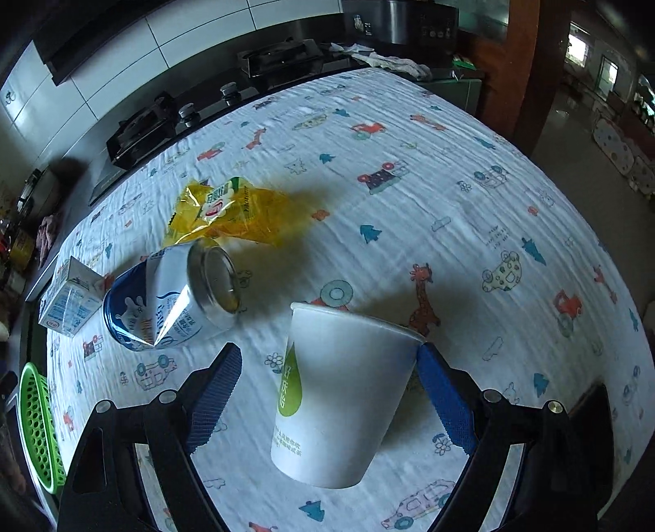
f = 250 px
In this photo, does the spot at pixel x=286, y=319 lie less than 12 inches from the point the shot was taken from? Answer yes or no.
yes
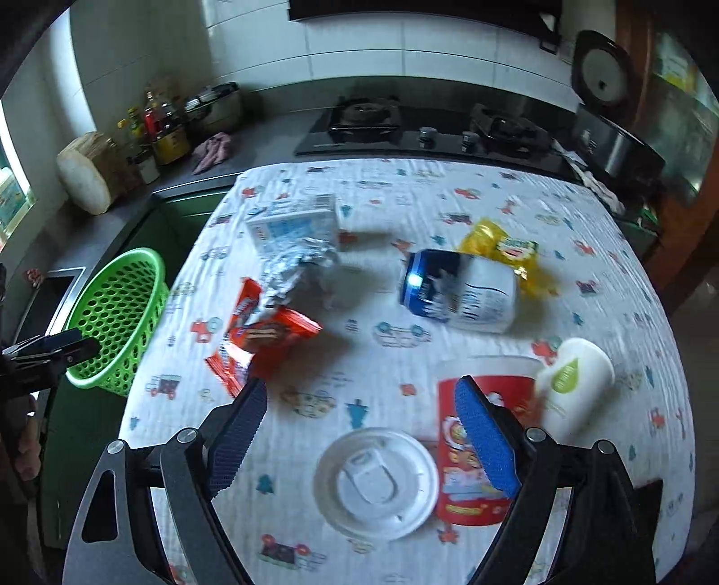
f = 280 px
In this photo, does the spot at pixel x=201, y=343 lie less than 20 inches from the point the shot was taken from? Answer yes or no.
yes
